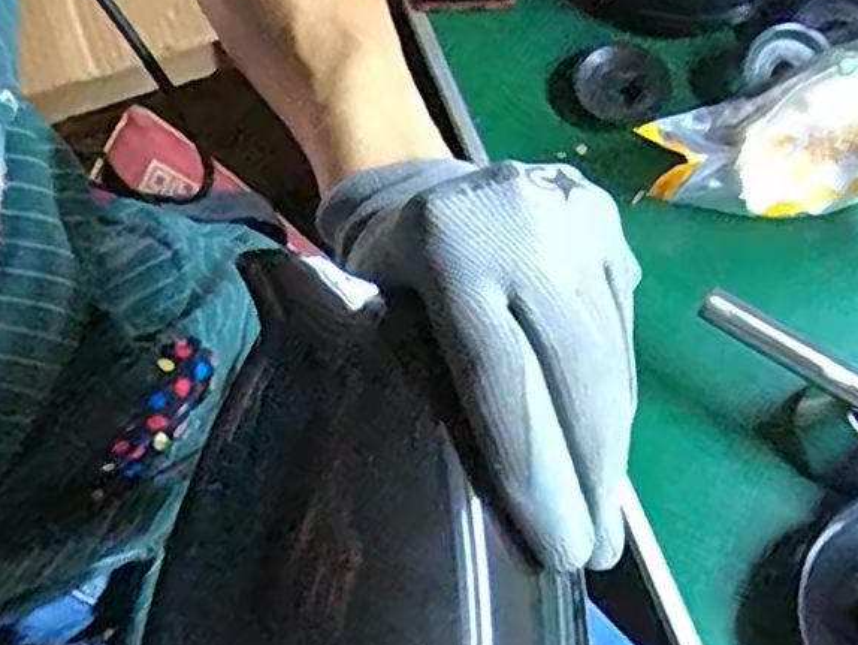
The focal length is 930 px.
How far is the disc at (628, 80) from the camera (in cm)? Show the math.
Edges: (572, 85), (672, 85)
Real size ≈ 6.4 cm
Apparent size = 672 - 572 = 100 px
Depth = focal length × real size / apparent size = 930 × 6.4 / 100 = 59.5 cm
